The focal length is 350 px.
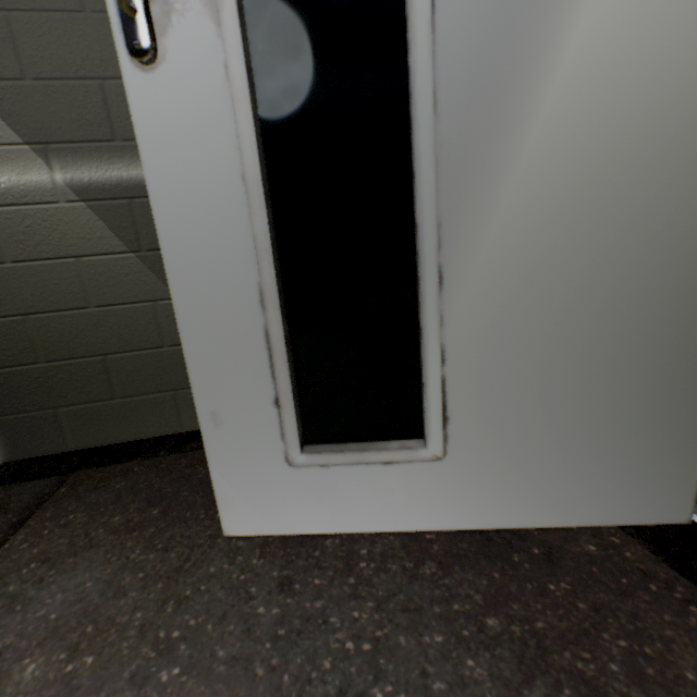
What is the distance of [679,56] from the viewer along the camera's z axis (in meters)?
0.51

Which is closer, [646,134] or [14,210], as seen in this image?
[646,134]

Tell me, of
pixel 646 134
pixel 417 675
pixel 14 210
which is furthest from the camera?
pixel 14 210

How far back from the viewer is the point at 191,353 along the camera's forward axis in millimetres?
678

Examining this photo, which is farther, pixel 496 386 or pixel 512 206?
pixel 496 386

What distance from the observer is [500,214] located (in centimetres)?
58

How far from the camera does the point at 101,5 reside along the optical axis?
3.31ft

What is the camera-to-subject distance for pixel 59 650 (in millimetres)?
584

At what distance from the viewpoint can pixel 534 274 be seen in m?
0.60

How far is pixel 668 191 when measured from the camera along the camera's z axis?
1.82ft

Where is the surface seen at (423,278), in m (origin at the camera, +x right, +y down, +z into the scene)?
(0.13, -0.12, 0.60)

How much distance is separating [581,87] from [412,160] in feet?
0.87

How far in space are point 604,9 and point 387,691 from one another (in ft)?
3.33

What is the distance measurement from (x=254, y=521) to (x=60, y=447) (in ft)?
3.20

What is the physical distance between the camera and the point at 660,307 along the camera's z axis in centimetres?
60

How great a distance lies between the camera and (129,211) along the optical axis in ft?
3.74

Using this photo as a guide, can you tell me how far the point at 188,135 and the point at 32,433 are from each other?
1267 mm

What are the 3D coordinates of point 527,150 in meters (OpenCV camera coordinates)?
(0.28, -0.31, 0.55)

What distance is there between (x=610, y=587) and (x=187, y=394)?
1.30 meters

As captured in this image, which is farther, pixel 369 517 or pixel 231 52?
pixel 369 517

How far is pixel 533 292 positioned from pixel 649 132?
282 millimetres

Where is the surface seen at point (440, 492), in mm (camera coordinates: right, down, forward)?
(191, 299, 722)

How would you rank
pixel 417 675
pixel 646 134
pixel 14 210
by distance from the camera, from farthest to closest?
1. pixel 14 210
2. pixel 646 134
3. pixel 417 675
